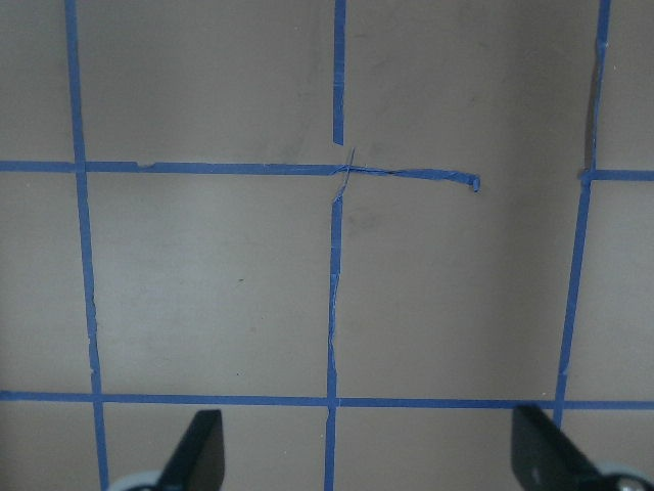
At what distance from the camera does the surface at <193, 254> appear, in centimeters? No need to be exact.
46 cm
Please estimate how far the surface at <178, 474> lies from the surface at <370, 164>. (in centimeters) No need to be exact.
37 cm
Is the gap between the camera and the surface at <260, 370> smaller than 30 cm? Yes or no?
no
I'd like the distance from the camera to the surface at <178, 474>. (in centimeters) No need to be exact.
11 cm
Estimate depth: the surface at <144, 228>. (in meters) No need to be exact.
0.46 m
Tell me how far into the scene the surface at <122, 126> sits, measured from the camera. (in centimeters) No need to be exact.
44 cm
